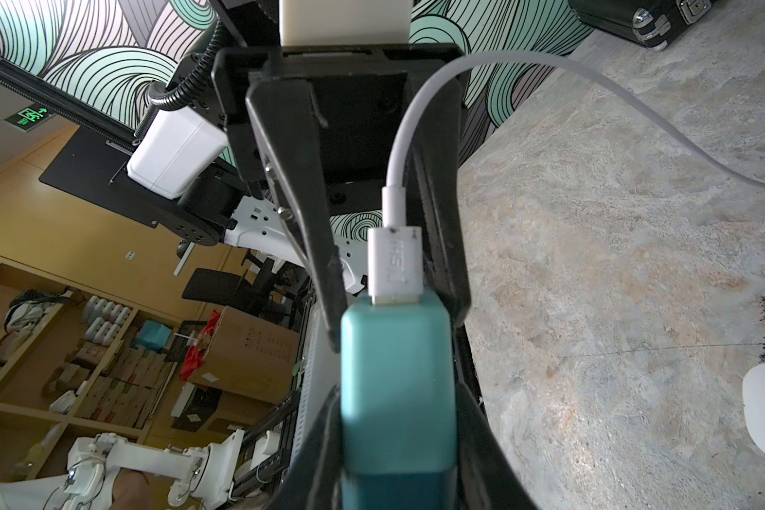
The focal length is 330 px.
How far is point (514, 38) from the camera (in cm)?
58.8
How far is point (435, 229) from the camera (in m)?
0.100
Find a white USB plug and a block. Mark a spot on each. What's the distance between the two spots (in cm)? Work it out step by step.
White USB plug: at (393, 259), depth ≈ 8.2 cm
Block: at (393, 381), depth ≈ 7.2 cm
Difference in the image plane ≈ 2.4 cm
Depth difference = 8.2 - 7.2 = 1.0 cm
Total distance = √(difference in the image plane² + depth difference²) = √(2.4² + 1.0²) = 2.6 cm
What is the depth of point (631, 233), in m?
0.366
